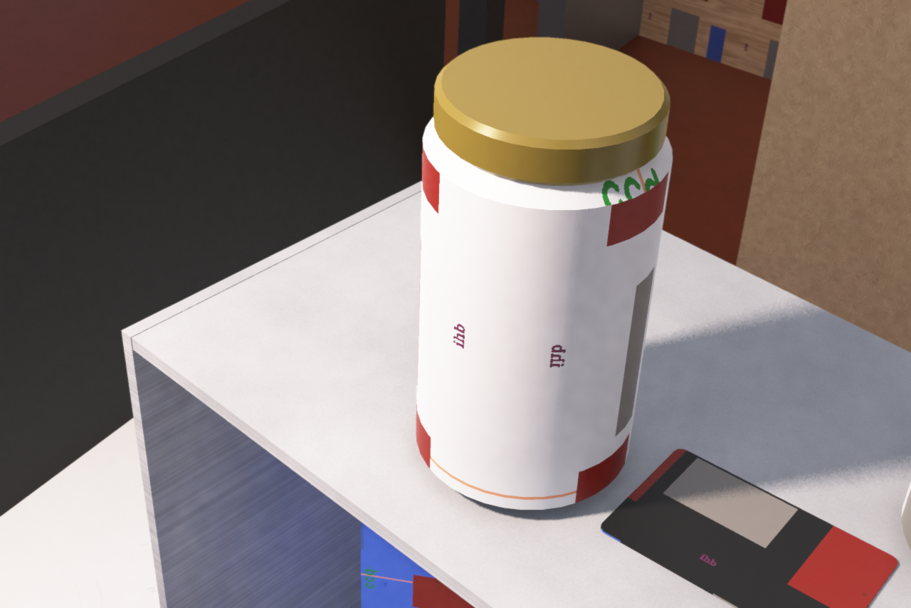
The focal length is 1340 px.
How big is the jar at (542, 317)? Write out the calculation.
Physical size: about 15.6 cm
Endpoints: (536, 509), (551, 38)
Size in the image = sqrt((551 - 536)^2 + (509 - 38)^2) = 471 px
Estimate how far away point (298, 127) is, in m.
0.930
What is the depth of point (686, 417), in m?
0.503
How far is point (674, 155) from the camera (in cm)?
299.7
